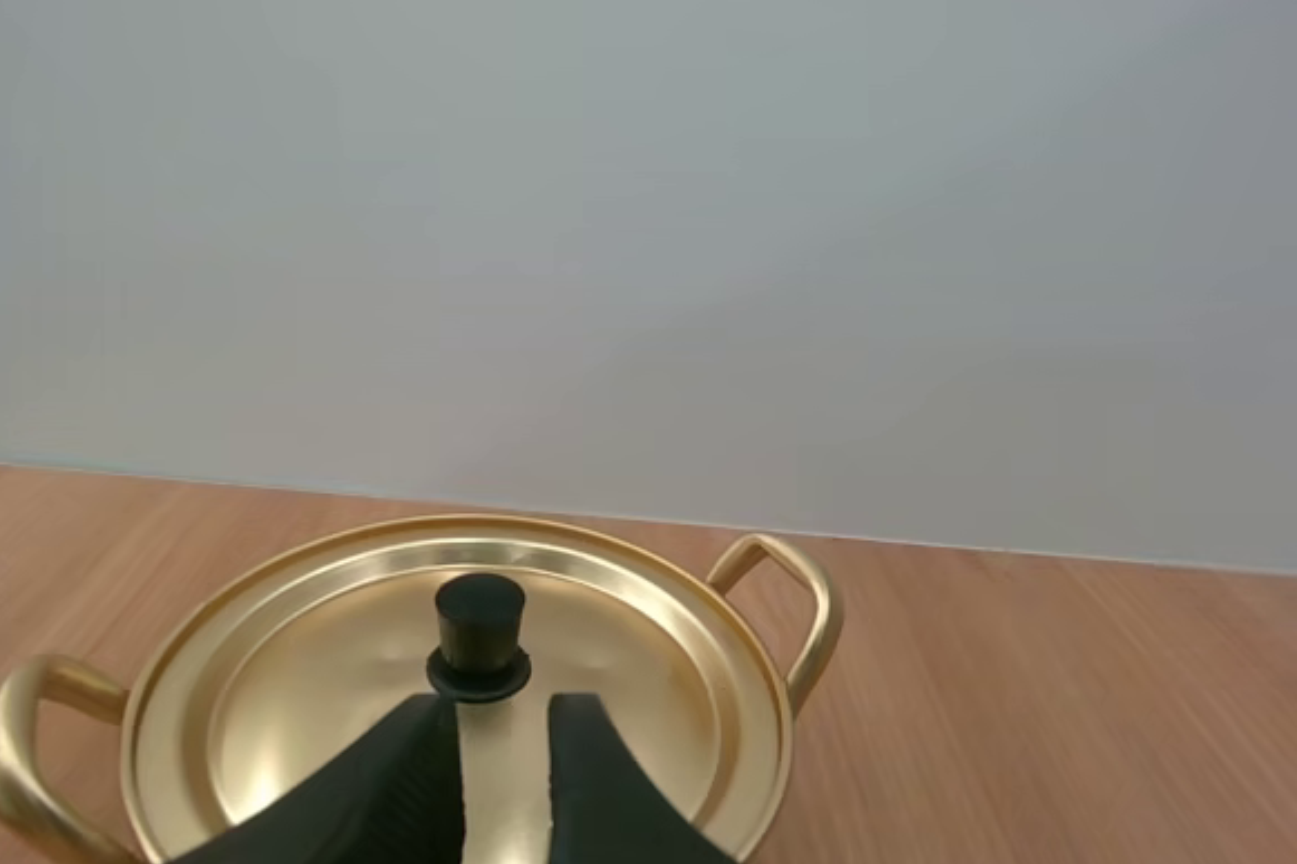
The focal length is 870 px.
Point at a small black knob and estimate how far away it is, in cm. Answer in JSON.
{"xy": [476, 666], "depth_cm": 21.4}
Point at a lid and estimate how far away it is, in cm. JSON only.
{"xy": [322, 639], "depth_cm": 24.2}
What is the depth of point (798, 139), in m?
0.350
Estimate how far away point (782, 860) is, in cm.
27.3
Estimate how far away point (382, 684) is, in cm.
22.2
